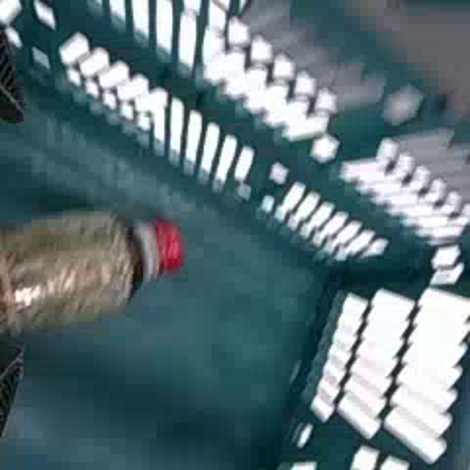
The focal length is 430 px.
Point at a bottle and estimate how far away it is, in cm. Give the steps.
Pixel: (53, 273)
Endpoints: (61, 216), (81, 320)
Size in the image = sqrt((81 - 61)**2 + (320 - 216)**2) = 106 px
Actual size ~ 6.5 cm
Distance = focal length * actual size / size in the image = 430 * 6.5 / 106 = 26.4 cm
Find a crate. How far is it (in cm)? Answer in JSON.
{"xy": [171, 386], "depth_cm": 32.4}
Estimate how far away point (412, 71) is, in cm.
16.9
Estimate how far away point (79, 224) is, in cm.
26.6
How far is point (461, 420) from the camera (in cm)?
22.7
